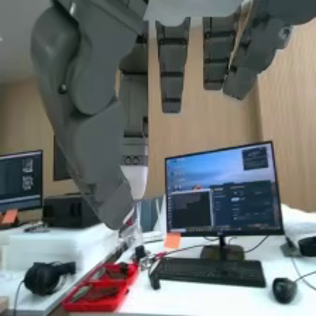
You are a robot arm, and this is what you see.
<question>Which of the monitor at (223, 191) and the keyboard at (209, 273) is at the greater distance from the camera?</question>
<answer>the monitor</answer>
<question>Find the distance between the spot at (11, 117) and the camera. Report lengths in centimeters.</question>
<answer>357.2 centimeters</answer>
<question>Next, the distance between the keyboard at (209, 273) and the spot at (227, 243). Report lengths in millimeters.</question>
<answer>346 millimeters</answer>
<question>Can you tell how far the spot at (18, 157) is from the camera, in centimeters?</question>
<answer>139.1 centimeters</answer>
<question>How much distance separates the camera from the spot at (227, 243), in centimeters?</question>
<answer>107.1 centimeters</answer>
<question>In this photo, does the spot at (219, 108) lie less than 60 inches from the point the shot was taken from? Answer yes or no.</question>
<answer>no</answer>
